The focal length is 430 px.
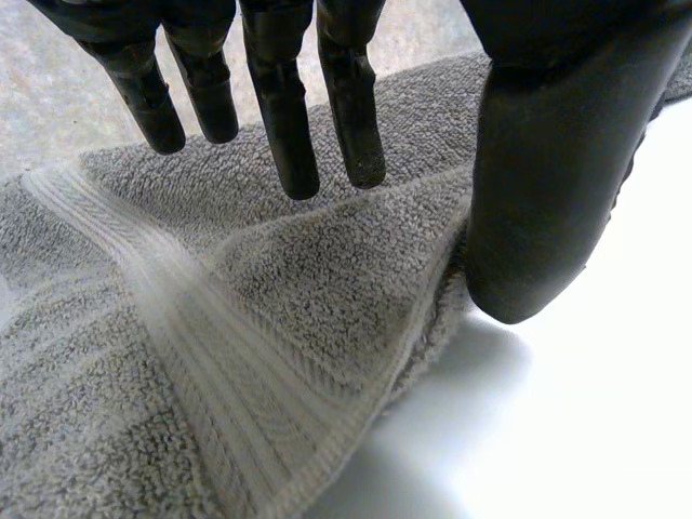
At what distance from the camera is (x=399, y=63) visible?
0.880 metres

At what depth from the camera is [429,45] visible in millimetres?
918

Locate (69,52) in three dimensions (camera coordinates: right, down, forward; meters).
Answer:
(-0.358, -0.273, 0.543)

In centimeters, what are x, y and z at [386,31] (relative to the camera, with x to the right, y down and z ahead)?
(7.9, -46.1, 84.1)

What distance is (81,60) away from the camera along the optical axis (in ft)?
1.813

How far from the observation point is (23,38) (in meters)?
0.514

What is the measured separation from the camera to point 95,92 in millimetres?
569

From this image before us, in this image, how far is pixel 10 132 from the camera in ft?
1.722

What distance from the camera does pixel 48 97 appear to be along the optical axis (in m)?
0.540

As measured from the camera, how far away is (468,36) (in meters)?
0.985

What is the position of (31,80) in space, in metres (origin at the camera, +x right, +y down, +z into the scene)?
(-0.395, -0.229, 0.527)

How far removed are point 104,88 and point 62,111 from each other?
0.206 feet

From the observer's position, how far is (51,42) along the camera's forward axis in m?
0.530
